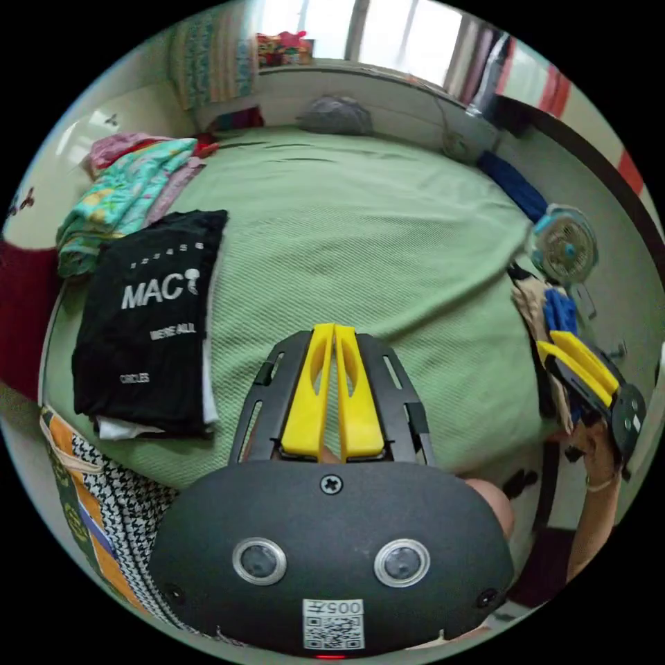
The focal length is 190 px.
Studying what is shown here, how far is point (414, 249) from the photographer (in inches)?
17.12

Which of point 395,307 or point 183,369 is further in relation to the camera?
point 395,307

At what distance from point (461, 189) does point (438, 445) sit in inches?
43.24

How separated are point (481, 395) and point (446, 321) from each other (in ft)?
0.570

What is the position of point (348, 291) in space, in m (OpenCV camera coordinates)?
(0.025, -0.089, 0.369)

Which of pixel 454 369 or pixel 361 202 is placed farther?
pixel 361 202

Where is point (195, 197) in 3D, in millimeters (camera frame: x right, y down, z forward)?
(-502, -501, 477)

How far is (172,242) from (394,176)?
80.3 centimetres

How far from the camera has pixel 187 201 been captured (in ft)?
1.538

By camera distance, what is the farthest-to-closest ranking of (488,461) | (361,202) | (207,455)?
(361,202) → (488,461) → (207,455)

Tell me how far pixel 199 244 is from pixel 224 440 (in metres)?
0.352

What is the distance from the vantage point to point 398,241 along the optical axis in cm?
43.6

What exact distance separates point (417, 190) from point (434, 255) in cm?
39.2

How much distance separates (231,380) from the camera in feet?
0.954

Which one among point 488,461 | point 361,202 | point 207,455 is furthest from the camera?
point 361,202

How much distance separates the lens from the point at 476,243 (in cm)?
48.8

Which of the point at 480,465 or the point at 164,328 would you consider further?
the point at 480,465

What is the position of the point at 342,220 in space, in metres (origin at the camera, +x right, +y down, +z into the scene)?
(0.017, -0.295, 0.440)

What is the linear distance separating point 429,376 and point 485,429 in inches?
6.96

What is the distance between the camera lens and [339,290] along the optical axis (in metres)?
0.367

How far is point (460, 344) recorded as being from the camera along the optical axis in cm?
36.1

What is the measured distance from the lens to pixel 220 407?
27.3 centimetres

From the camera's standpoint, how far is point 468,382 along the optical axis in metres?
0.332
